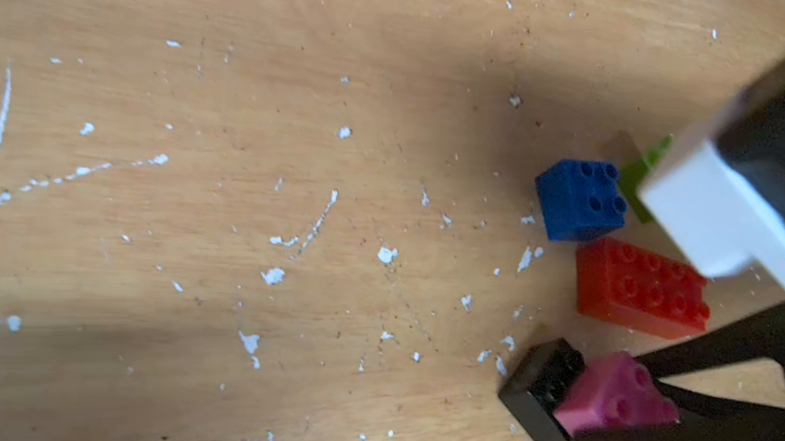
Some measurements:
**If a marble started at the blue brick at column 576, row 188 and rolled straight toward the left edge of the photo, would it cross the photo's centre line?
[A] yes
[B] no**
[A] yes

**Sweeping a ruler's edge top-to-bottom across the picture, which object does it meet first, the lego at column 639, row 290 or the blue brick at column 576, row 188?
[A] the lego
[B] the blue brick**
[B] the blue brick

